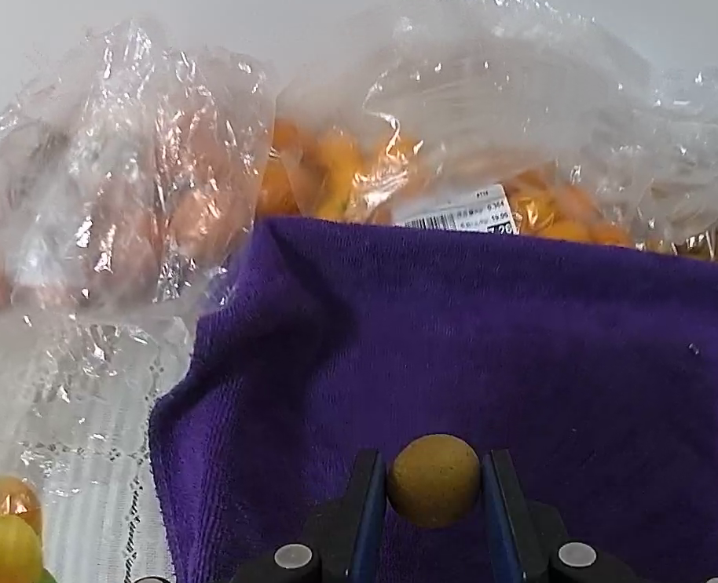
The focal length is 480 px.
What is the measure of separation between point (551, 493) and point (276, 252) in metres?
0.139

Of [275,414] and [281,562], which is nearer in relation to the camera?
[281,562]

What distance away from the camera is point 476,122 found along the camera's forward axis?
0.718 feet

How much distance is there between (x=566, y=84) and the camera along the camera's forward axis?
21.7 cm

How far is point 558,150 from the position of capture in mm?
228

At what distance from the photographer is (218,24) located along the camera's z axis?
0.249 metres

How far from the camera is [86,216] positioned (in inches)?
7.55

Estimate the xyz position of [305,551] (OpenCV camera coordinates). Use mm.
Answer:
(-10, 44, 74)

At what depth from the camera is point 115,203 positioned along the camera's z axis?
0.636 feet

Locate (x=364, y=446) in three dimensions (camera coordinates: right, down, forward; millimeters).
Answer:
(1, 57, 171)

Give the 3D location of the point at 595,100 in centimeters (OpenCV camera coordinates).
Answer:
(12.0, -10.4, 21.9)

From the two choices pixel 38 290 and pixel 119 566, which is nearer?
pixel 119 566

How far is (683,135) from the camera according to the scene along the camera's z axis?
0.710ft

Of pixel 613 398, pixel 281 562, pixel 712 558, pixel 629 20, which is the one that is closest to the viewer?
pixel 281 562

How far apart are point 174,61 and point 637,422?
26.8cm

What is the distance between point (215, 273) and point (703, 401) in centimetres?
22.9

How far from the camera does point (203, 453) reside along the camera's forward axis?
0.445ft

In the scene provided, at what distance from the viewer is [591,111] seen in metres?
0.221

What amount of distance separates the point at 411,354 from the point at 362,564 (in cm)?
13.1

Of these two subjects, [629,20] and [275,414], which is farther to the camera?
[629,20]

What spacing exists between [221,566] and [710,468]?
7.80 inches

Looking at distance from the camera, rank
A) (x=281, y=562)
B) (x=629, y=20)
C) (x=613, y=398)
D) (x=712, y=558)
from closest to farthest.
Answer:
(x=281, y=562)
(x=712, y=558)
(x=613, y=398)
(x=629, y=20)

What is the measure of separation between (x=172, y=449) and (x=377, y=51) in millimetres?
197
